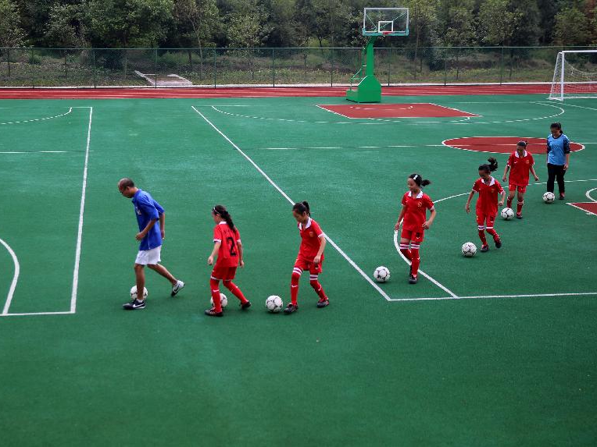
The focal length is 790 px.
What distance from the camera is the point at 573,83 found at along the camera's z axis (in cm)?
5476

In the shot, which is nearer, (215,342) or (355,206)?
(215,342)

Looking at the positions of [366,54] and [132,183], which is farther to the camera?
[366,54]

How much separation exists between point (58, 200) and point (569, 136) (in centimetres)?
2054

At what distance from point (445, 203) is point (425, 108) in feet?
75.4

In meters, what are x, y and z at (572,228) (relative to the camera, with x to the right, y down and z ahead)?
(5.96, 0.10, 17.28)

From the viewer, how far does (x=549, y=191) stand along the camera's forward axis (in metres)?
20.1

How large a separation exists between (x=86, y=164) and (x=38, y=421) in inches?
647

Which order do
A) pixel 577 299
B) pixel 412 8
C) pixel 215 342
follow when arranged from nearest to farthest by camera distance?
1. pixel 215 342
2. pixel 577 299
3. pixel 412 8

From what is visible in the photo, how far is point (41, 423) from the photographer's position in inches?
331

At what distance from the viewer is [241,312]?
1194 cm

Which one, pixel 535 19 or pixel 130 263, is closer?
pixel 130 263

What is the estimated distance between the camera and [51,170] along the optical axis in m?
23.1

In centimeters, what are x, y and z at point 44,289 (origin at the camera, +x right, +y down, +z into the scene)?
(-411, 108, 1280)

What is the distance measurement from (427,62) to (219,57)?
53.9ft

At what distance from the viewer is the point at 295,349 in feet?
34.5

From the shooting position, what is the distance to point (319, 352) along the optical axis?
1041cm

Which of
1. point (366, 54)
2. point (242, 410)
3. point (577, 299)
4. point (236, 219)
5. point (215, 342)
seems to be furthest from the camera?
point (366, 54)

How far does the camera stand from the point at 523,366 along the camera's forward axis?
1002 cm

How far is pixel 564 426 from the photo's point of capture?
850 cm

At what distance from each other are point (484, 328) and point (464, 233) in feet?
18.3

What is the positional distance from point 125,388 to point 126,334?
181cm

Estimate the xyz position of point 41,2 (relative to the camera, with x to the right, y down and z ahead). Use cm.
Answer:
(-2184, -1876, 6704)
